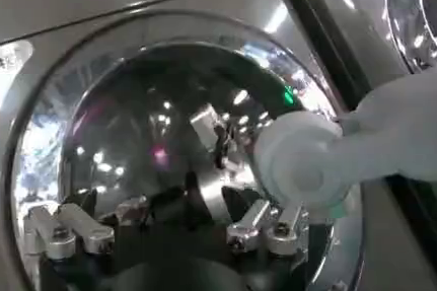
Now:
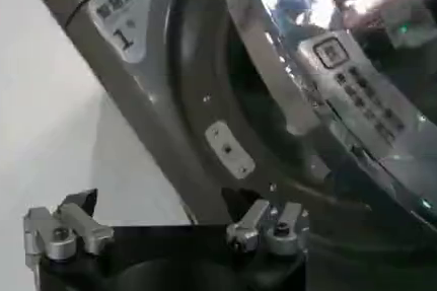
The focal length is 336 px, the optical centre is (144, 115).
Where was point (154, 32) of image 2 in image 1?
[8, 108]
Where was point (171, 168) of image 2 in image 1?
out of view
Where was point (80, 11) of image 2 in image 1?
out of view
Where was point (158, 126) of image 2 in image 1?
out of view
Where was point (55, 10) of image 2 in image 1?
out of view
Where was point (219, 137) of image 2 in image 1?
hidden
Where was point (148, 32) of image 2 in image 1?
[2, 106]
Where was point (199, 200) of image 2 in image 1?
out of view
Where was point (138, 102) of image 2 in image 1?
out of view
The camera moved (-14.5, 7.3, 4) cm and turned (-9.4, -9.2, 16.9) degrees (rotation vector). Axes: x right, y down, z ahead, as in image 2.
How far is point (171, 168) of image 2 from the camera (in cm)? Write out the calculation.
Same point in image 1: out of view, so can't triangulate
Depth by eye ≈ 48.8 cm
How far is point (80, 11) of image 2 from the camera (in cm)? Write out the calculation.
Same point in image 1: out of view, so can't triangulate
Depth by eye ≈ 50.1 cm
